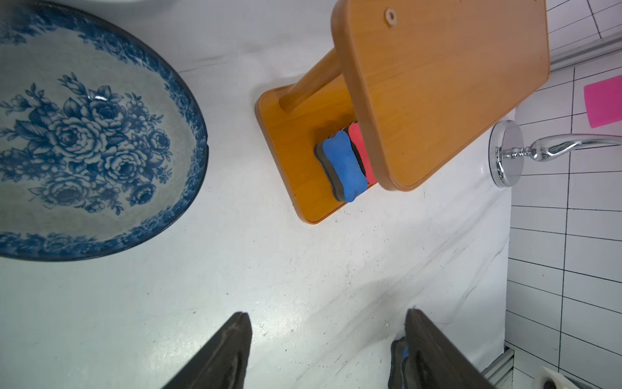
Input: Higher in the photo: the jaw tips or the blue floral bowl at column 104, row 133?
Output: The blue floral bowl at column 104, row 133
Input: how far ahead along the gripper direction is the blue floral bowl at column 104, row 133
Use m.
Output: 0.09 m
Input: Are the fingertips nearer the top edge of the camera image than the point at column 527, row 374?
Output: Yes
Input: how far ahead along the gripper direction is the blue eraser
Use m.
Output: 0.16 m
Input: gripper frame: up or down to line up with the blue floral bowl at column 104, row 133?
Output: Up
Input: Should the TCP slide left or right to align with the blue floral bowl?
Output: Left
